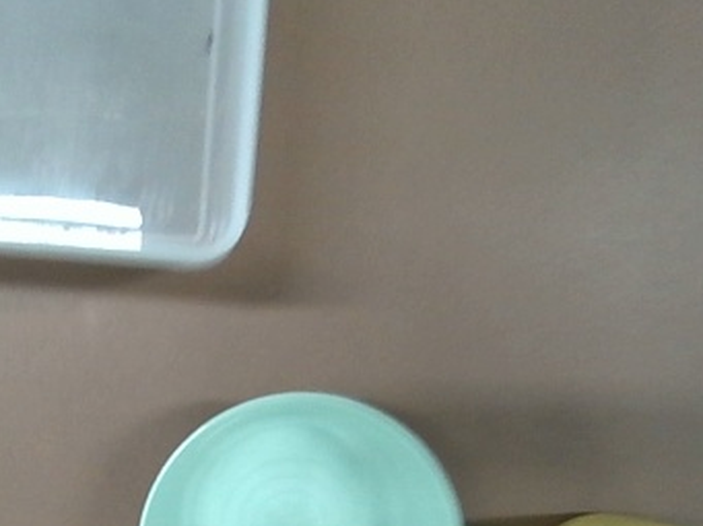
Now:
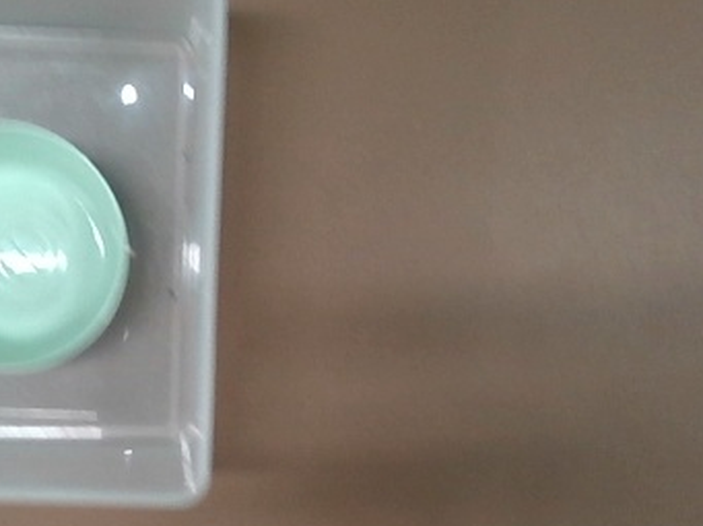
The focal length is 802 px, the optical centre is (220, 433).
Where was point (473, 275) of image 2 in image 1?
[646, 30]
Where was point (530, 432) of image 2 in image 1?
out of view
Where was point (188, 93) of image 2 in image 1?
out of view
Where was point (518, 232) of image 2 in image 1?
out of view
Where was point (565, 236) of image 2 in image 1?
out of view
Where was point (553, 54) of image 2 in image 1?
out of view
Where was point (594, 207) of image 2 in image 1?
out of view
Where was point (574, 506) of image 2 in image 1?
out of view
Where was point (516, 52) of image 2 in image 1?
out of view
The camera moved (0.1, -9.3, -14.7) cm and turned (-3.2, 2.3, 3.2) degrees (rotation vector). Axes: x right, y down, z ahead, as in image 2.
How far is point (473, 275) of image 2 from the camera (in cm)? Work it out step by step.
Same point in image 1: (646, 30)
Lens distortion: small
Corrected for the turn = (646, 30) rotated by (3.2, -2.3, -3.2) degrees = (593, -42)
Shift in y = -42 − 275 = -317 px
Pixels from centre = -42 − 433 = -475 px
Depth = (focal length × move down − pixels from centre × move ahead) / shift = (802 × (-9.3) − (-475) × (-14.7)) / (-317) = (-7458.6 − 6982.5) / (-317) = -14441.1 / (-317) = 45.6 cm
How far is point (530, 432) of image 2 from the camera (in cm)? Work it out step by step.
Same point in image 1: out of view, so can't triangulate
Estimated depth ≈ 47.1 cm
